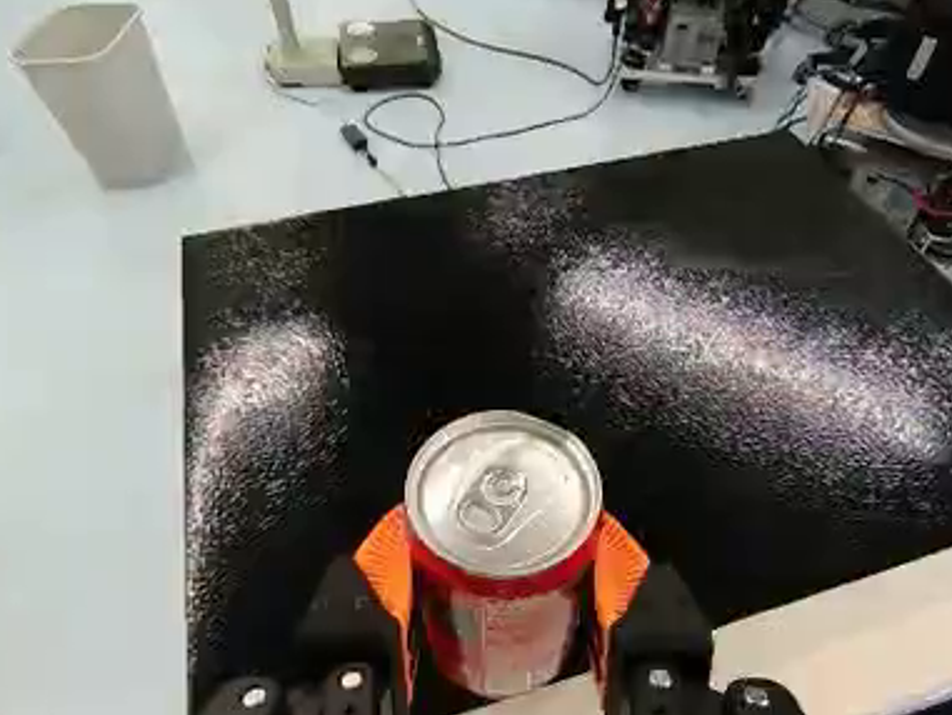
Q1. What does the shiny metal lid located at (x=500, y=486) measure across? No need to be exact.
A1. 6 centimeters

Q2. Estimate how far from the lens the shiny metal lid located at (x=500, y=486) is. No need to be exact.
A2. 17 centimeters

